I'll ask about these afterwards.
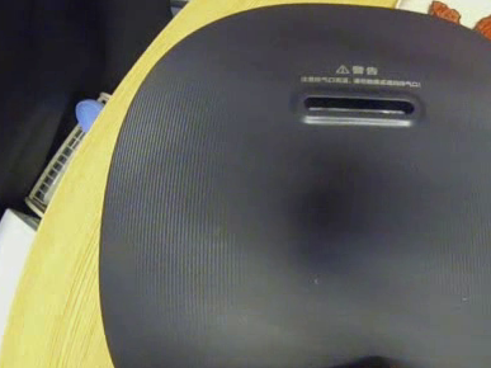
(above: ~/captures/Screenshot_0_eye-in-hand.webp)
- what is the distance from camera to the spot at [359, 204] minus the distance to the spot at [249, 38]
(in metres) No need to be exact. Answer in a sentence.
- I'd say -0.03 m.
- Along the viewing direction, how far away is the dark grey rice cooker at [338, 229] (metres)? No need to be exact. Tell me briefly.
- Roughly 0.15 m from the viewpoint.
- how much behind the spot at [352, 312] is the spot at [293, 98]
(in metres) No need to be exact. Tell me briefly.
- 0.03 m.
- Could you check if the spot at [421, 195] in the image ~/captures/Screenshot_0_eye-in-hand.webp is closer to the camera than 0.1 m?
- No.
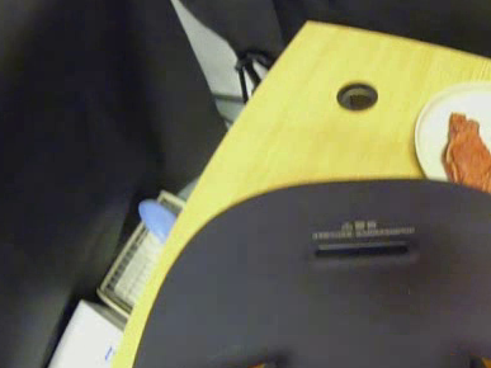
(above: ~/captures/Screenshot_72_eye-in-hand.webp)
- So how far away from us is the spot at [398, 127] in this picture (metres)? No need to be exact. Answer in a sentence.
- The spot at [398, 127] sits about 0.50 m away.
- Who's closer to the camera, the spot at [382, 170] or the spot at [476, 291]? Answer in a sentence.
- The spot at [476, 291] is closer to the camera.
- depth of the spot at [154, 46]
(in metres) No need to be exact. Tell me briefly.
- Depth: 0.91 m.
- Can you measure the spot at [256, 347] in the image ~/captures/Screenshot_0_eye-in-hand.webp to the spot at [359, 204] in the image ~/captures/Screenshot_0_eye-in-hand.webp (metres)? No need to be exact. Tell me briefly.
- Somewhere around 0.07 m.
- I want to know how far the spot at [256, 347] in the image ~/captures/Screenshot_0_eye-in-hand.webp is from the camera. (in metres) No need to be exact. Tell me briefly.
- About 0.14 m.
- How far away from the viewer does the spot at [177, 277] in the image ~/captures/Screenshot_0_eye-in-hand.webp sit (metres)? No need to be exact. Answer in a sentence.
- It's about 0.15 m away.
